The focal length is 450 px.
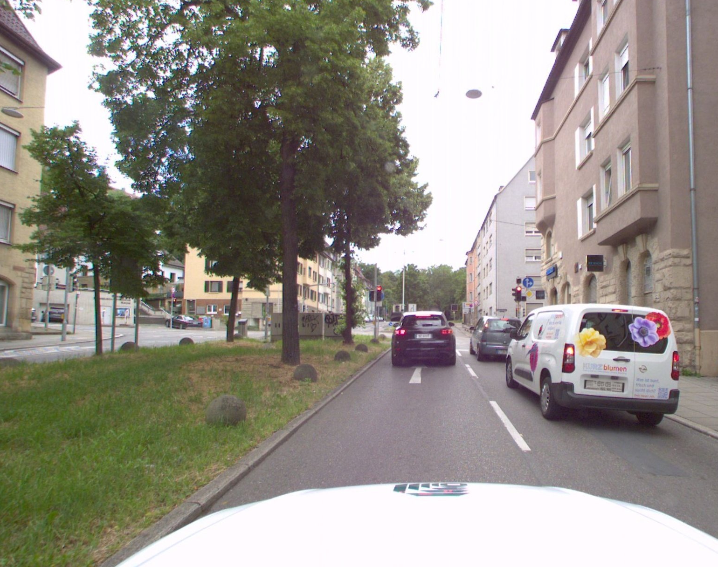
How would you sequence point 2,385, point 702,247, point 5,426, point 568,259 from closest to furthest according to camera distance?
point 5,426 < point 2,385 < point 702,247 < point 568,259

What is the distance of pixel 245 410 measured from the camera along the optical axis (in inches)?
233

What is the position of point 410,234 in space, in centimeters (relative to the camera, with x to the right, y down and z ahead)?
(217, -191, 1785)

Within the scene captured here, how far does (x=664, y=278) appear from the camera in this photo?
11.5 m

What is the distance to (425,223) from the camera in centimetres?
1800

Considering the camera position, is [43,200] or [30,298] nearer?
[43,200]

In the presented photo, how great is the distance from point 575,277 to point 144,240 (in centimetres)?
1689

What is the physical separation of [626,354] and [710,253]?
804cm

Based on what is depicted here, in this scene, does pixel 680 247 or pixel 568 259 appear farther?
pixel 568 259

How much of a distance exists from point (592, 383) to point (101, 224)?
42.0 ft

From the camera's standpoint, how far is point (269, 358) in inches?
487

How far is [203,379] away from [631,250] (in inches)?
519

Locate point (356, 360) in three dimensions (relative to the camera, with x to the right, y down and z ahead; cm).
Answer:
(2, 228, 1350)

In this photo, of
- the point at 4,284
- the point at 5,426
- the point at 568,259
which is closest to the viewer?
the point at 5,426

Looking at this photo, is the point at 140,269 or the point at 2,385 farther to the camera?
the point at 140,269

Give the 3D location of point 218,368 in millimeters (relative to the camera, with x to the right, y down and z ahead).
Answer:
(-2856, 1795, 9959)

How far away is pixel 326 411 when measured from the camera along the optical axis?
7.28 meters

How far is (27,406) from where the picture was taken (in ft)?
20.5

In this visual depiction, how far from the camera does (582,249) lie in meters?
18.8

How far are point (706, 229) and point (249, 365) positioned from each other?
40.5 ft

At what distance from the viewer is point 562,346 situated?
608cm

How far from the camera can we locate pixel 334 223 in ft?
55.8

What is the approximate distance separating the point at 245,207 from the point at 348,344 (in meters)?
8.51
